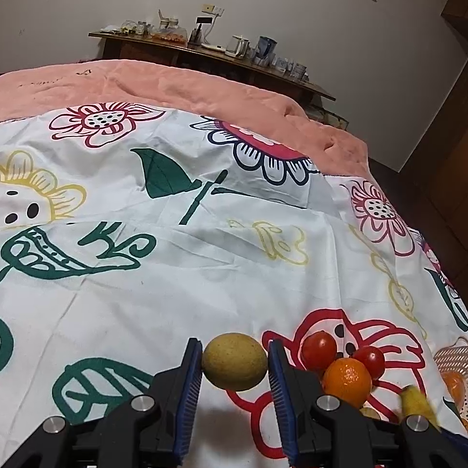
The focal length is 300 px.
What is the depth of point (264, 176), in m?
0.41
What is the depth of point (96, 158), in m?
0.37
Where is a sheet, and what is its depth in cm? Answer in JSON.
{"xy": [140, 286], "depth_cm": 18.2}
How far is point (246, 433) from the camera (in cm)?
14.5
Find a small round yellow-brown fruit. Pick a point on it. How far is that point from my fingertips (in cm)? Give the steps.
Where the fingertips would meet: at (233, 351), depth ≈ 13.1 cm
Small round yellow-brown fruit: at (235, 362), depth ≈ 11.3 cm
Ahead = object depth − fingertip depth = 11.3 − 13.1 = -1.8 cm
Right of the fingertips ≈ 0.1 cm
Down from the fingertips ≈ 0.0 cm
Distance = √(ahead² + right² + down²) = √((-1.8)² + 0.1² + 0.0²) = 1.8 cm
